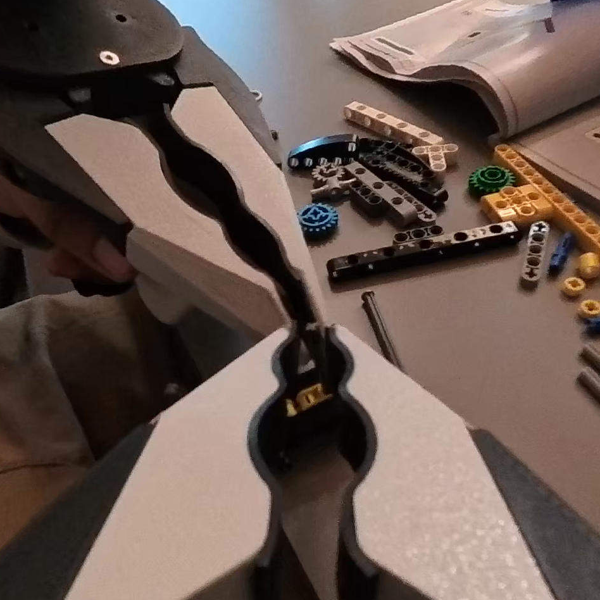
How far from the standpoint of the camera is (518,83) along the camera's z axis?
0.28 metres

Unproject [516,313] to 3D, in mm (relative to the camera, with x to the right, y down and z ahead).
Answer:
(87, 7, 203)

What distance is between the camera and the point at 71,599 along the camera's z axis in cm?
6.1

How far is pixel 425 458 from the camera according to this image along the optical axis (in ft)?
0.27

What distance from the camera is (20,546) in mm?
68

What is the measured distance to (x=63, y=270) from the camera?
0.719ft

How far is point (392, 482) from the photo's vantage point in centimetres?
7.9

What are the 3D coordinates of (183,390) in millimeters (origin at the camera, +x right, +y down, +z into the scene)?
(-45, 37, 196)

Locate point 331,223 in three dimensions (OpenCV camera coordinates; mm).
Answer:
(15, -33, 248)

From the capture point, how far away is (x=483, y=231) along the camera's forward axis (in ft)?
0.75

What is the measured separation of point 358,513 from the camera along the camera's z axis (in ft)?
0.24

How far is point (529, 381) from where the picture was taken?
180 millimetres
